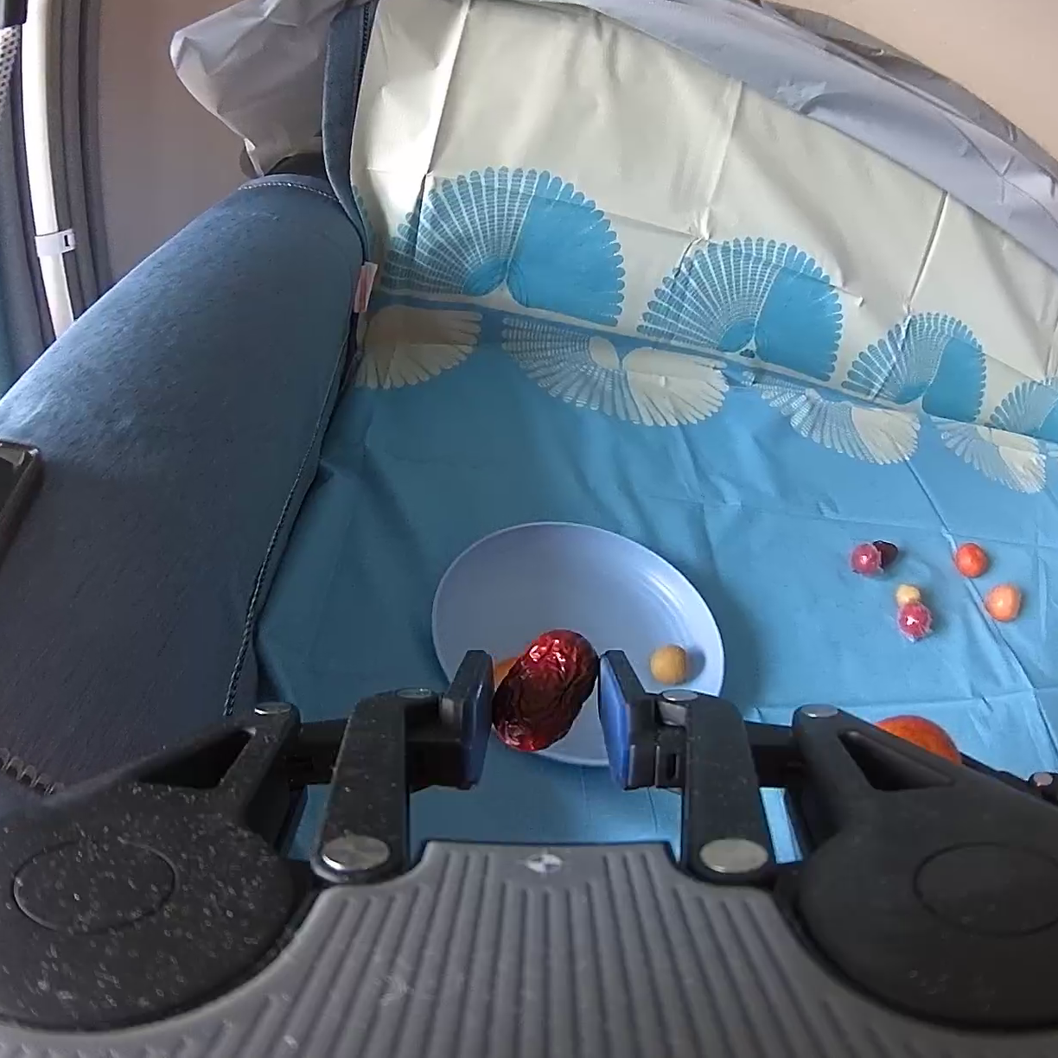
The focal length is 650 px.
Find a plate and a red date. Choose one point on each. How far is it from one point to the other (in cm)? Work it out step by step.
Plate: pixel (530, 580), depth ≈ 46.5 cm
Red date: pixel (549, 681), depth ≈ 13.6 cm
Offset across the image ≈ 1.9 cm
Depth offset = 46.5 - 13.6 = 32.9 cm
Distance = √(offset across the image² + depth offset²) = √(1.9² + 32.9²) = 33.0 cm
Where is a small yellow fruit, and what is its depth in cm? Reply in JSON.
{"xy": [669, 661], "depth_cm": 41.9}
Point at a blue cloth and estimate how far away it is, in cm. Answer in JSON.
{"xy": [765, 552], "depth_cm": 55.7}
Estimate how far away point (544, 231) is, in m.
0.655
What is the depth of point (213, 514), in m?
0.314
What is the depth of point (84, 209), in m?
0.693
